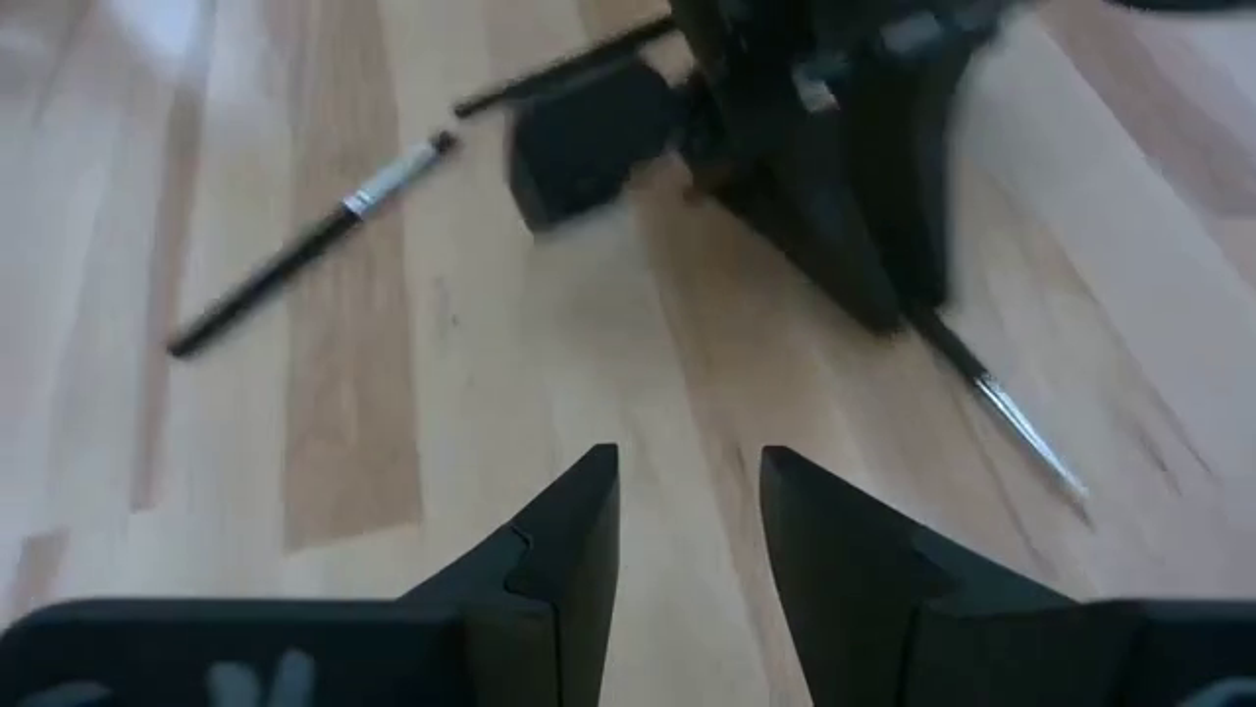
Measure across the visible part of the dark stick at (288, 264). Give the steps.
Actual size ~ 12.9 cm
Edge pixels: (176, 354), (450, 135)
Size in the image = sqrt((450 - 176)**2 + (354 - 135)**2) = 351 px
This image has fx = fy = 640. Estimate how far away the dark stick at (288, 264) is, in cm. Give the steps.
Depth = focal length * actual size / size in the image = 640 * 12.9 / 351 = 23.5 cm
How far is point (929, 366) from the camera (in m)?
0.19
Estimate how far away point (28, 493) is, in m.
0.21
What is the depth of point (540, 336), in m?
0.21
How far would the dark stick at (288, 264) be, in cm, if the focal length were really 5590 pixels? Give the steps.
Depth = focal length * actual size / size in the image = 5590 * 12.9 / 351 = 205.4 cm
